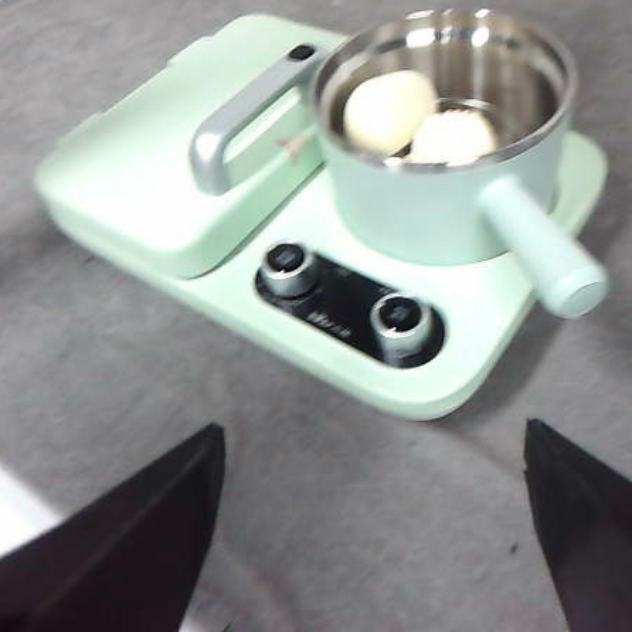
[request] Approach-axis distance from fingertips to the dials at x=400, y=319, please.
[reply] approx. 8.9 inches
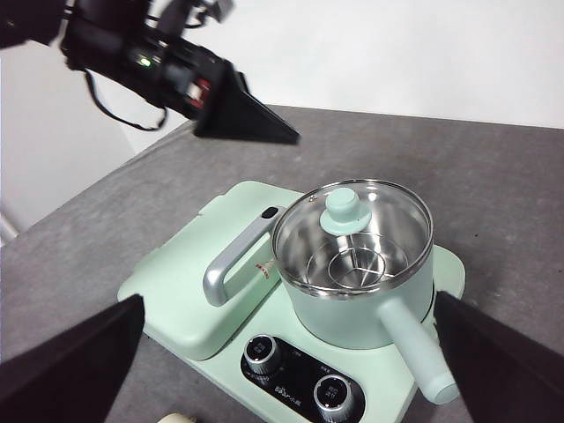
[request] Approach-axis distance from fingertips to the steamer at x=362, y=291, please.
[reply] approx. 7.2 inches
